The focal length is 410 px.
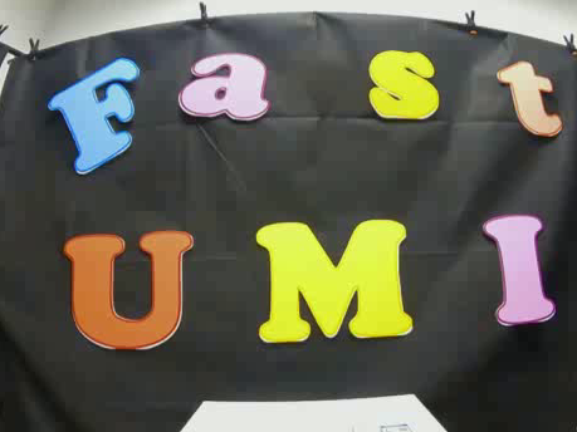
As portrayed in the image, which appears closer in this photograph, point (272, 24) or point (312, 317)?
point (312, 317)

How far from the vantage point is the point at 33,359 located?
2.374ft

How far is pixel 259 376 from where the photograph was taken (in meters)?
0.78

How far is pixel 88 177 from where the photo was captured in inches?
34.54

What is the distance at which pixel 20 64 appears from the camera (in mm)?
953

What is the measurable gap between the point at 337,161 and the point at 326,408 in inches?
23.89

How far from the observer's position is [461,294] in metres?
0.82

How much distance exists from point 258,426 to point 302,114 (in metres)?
0.77

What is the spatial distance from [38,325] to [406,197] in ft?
2.99

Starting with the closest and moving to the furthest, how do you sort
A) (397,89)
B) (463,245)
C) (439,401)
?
(439,401) < (463,245) < (397,89)

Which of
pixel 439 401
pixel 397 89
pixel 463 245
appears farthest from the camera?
pixel 397 89

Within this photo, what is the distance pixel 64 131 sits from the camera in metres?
0.91

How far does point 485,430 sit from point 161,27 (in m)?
1.46

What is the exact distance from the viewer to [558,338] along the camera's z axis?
2.500 ft

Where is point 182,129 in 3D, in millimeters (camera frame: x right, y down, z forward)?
(-249, -241, 924)

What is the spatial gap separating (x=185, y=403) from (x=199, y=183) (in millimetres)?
551

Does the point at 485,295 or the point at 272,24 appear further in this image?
the point at 272,24

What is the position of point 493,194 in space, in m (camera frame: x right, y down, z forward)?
(0.493, -0.079, 0.889)

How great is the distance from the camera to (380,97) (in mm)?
960

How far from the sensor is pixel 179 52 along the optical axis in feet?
3.23

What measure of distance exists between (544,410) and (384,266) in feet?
1.91

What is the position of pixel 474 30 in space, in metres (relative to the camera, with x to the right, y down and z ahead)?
(0.554, -0.682, 1.032)

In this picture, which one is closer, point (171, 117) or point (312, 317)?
point (312, 317)
